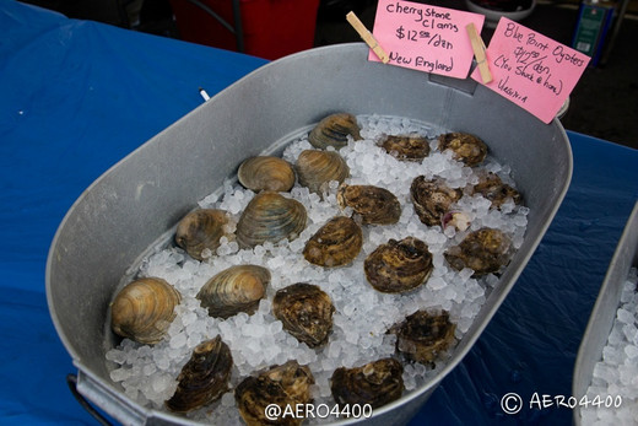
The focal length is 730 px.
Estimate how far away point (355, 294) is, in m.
0.799
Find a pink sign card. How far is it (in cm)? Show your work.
Pixel: (531, 69)
Opposite edges: (490, 42), (569, 92)
Size in the image = √((569 − 490)² + (92 − 42)²) = 93 px
Actual size ≈ 11.0 cm
Distance from the camera = focal length × actual size ÷ size in the image = 730 × 11.0 ÷ 93 = 86.3 cm
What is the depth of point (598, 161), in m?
1.043
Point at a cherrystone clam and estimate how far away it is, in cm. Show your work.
Pixel: (234, 290)
Opposite edges: (201, 305), (269, 275)
Size in the image = √((269 − 201)² + (305 − 275)²) = 74 px
Actual size ≈ 7.8 cm
Distance from the camera = focal length × actual size ÷ size in the image = 730 × 7.8 ÷ 74 = 76.9 cm
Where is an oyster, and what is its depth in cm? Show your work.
Pixel: (203, 377)
Opposite edges: (178, 411), (225, 344)
Size in the image = √((225 − 178)² + (411 − 344)²) = 82 px
Actual size ≈ 8.0 cm
Distance from the camera = focal length × actual size ÷ size in the image = 730 × 8.0 ÷ 82 = 71.2 cm
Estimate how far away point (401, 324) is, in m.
0.759
